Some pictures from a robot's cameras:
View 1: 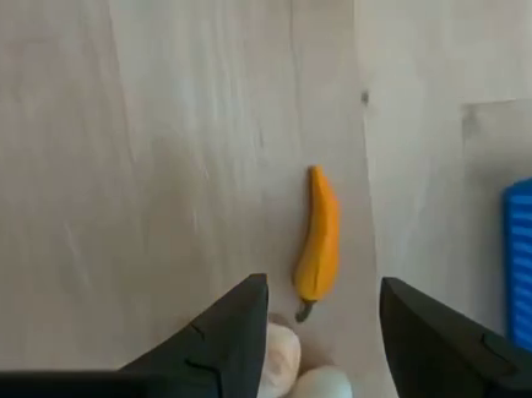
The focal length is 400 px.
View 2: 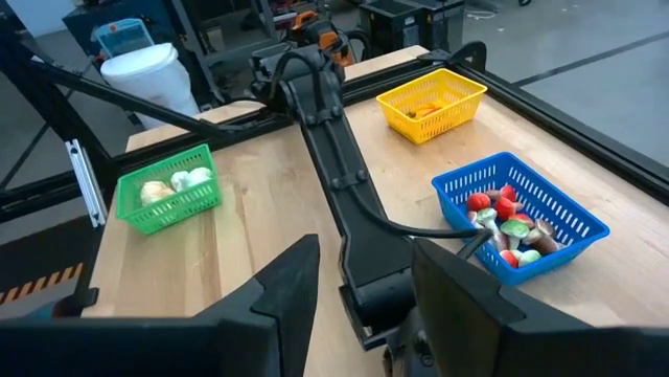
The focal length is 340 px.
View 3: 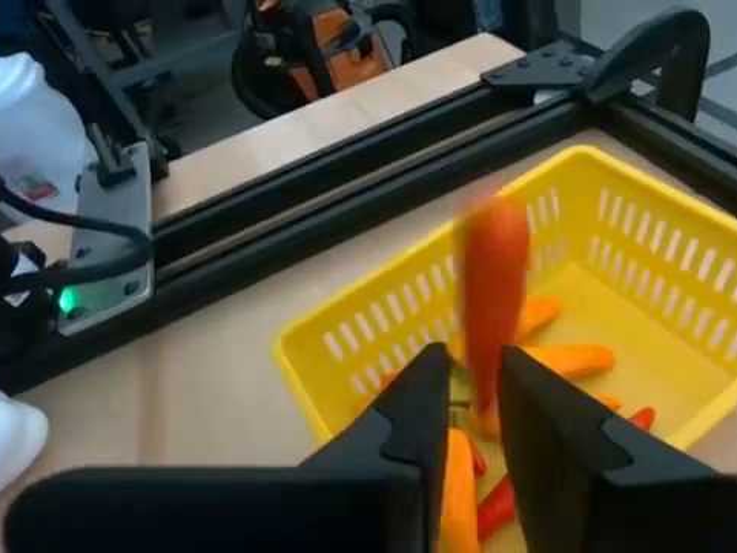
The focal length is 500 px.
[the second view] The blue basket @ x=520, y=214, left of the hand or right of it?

right

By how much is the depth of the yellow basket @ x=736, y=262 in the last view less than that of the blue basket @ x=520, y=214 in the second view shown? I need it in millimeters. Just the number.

232

